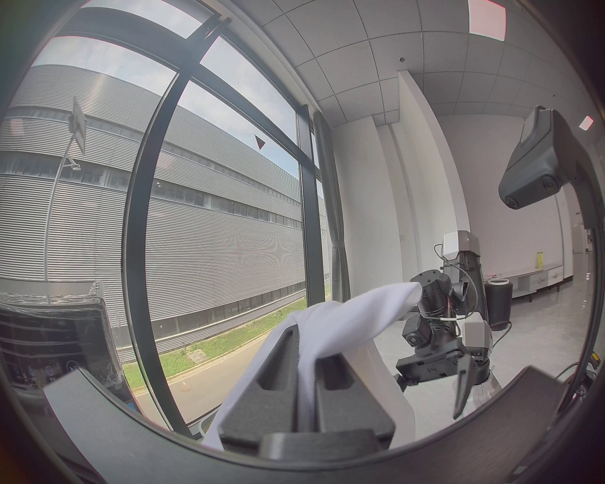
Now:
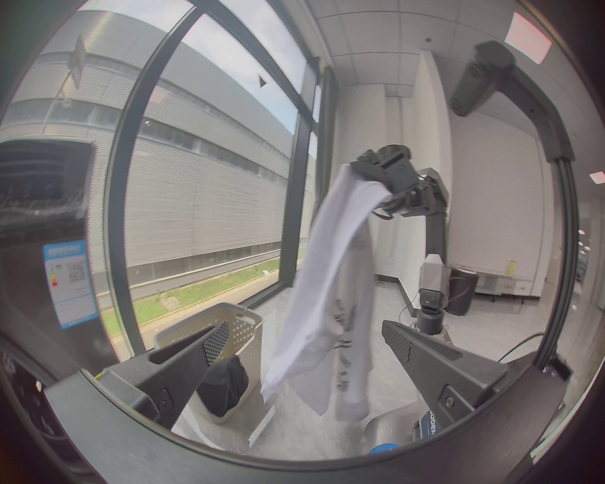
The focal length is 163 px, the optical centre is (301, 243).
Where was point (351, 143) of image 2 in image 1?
[356, 179]
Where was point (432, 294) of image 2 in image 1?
[478, 349]
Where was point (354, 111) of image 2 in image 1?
[352, 147]
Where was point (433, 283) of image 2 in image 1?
[477, 340]
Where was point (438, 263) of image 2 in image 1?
[479, 321]
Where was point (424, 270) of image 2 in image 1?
[466, 328]
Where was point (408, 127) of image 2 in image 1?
[407, 150]
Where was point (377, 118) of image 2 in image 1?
[376, 149]
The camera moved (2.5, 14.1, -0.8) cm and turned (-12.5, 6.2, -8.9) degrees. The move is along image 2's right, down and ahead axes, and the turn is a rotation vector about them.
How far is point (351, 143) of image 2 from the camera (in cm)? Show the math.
In image 1: (356, 179)
Lens distortion: too large to triangulate
Estimated depth ≈ 186.8 cm
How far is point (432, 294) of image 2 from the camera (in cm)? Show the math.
In image 1: (478, 349)
Lens distortion: too large to triangulate
Estimated depth ≈ 36.8 cm
